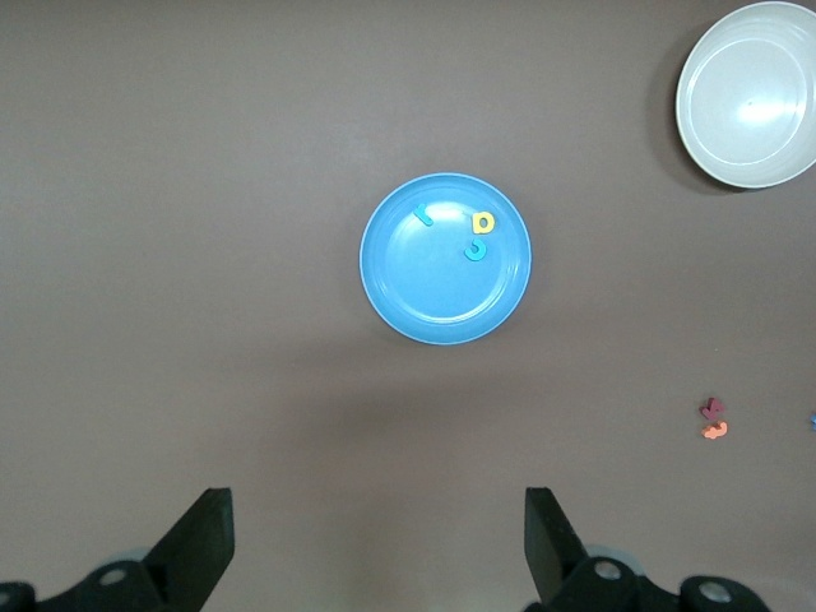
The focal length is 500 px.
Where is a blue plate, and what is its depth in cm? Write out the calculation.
Pixel: (434, 287)
Edge pixels: (360, 259), (532, 259)
Size in pixels = 532 − 360 = 172 px
True size ≈ 19.9 cm
Distance from the camera = focal length × true size ÷ size in pixels = 500 × 19.9 ÷ 172 = 57.8 cm
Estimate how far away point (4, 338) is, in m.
0.590
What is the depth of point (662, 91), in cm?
56.9
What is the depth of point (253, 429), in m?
0.620
